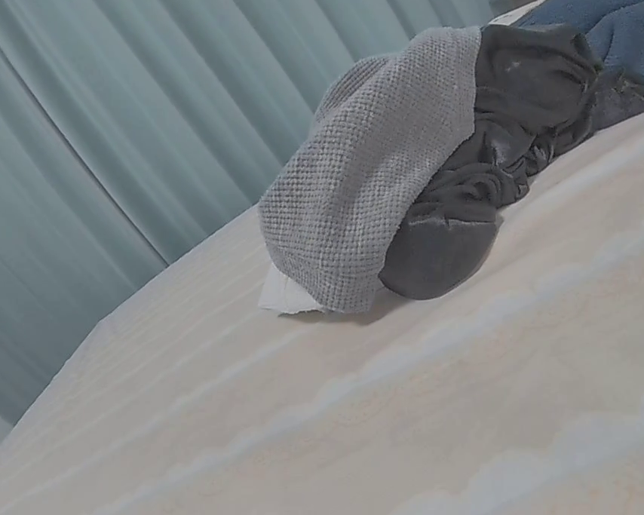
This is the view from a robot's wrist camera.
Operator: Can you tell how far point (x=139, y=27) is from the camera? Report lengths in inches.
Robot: 48.9 in
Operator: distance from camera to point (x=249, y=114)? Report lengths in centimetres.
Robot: 136.0 cm
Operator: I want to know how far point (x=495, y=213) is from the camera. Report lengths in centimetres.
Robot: 21.8 cm
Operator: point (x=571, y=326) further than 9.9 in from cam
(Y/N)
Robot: N
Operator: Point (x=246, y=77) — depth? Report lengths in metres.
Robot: 1.315 m
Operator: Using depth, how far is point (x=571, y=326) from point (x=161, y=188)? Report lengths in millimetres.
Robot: 1517 mm
